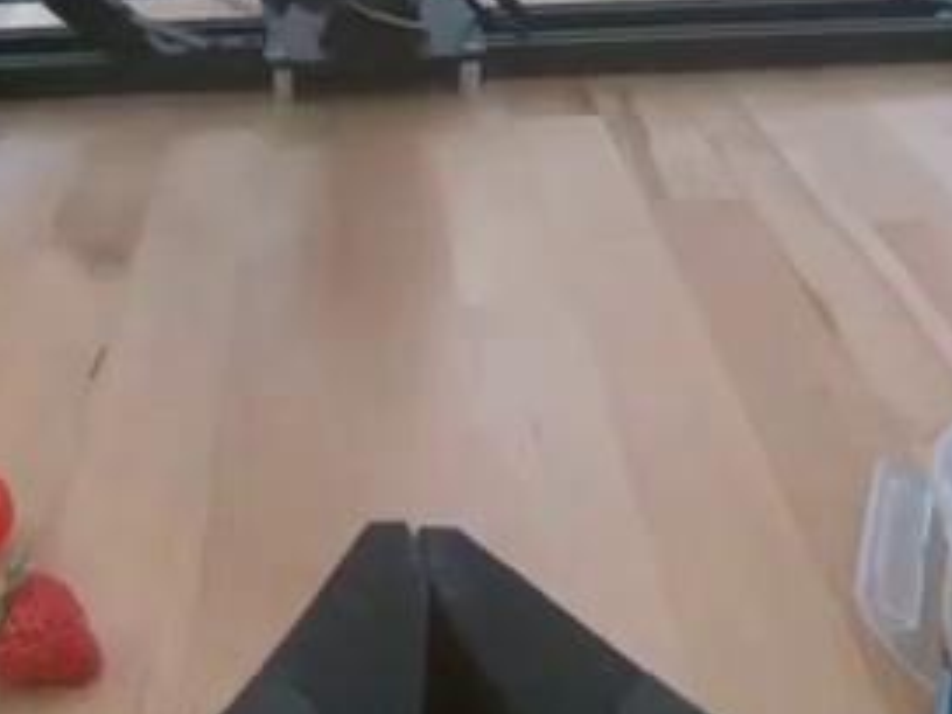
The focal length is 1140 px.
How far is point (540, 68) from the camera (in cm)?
68.1
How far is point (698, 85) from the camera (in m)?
0.663
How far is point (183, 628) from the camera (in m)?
0.340
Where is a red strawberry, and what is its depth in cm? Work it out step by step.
Position in the image: (33, 649)
Opposite edges: (1, 685), (78, 599)
Size in the image = sqrt((78 - 1)**2 + (685 - 599)**2) = 115 px
Physical size ~ 3.1 cm
Distance = focal length * physical size / size in the image = 1140 * 3.1 / 115 = 30.7 cm
